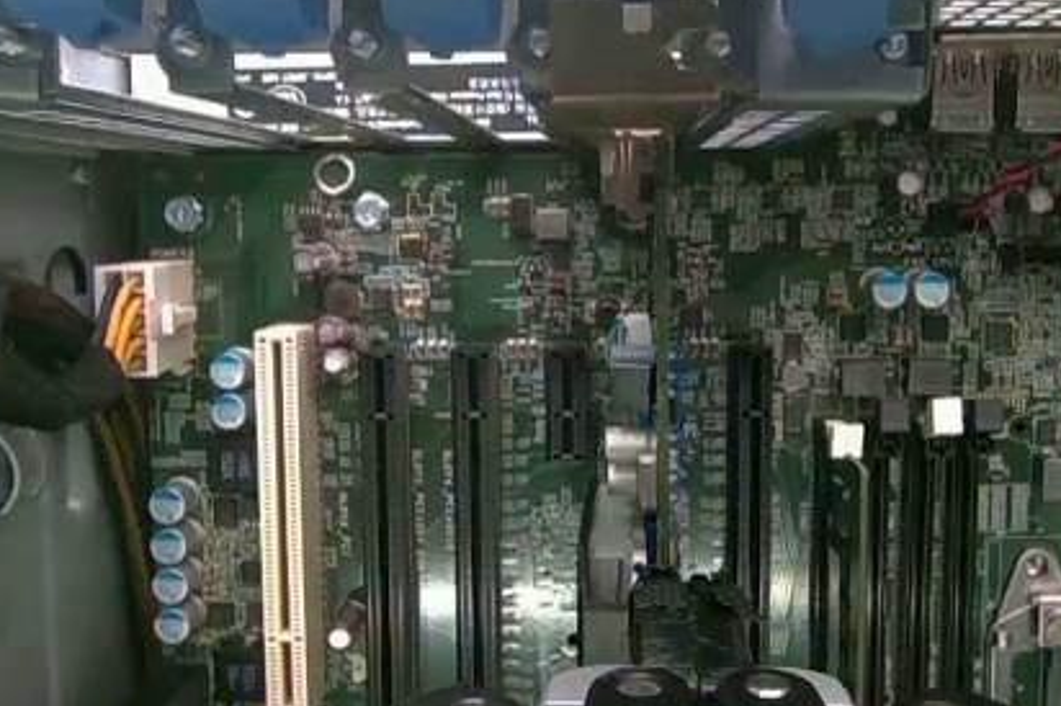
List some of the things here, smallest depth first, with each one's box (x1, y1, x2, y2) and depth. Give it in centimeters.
- white power connector: [93, 260, 196, 379], 21.0 cm
- blue silver capacitor: [209, 345, 252, 392], 22.1 cm
- blue silver capacitor: [209, 392, 252, 433], 22.2 cm
- blue silver capacitor: [147, 474, 201, 526], 22.3 cm
- blue silver capacitor: [149, 518, 201, 567], 22.4 cm
- blue silver capacitor: [912, 268, 953, 312], 22.4 cm
- blue silver capacitor: [152, 598, 206, 647], 22.4 cm
- black memory slot: [361, 348, 417, 703], 22.6 cm
- black memory slot: [724, 343, 773, 657], 22.6 cm
- black memory slot: [543, 345, 595, 461], 22.7 cm
- black memory slot: [451, 345, 500, 685], 22.9 cm

